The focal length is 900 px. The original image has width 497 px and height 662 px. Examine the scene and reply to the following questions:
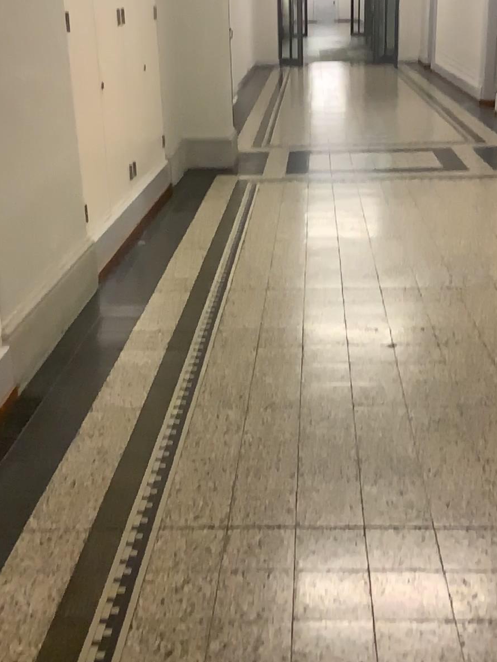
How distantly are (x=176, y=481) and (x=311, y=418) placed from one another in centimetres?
65

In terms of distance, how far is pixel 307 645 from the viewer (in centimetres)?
221

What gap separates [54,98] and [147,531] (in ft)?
7.66

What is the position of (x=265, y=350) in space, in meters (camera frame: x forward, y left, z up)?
(4.06, -0.08, -0.09)

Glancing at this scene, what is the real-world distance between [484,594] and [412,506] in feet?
1.49

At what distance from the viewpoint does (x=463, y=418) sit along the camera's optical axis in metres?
3.34

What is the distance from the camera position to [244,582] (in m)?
2.46

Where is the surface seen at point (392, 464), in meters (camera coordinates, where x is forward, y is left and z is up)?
(3.04, -0.48, -0.45)

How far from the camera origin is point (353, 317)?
14.5ft

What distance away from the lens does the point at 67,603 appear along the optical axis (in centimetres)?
241

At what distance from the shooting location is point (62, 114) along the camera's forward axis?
4.34m

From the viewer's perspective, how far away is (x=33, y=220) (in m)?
3.98

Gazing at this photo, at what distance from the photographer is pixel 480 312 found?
4.38 metres

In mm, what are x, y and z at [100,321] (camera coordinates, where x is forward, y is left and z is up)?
(4490, 731, 51)

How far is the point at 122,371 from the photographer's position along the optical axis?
389 cm
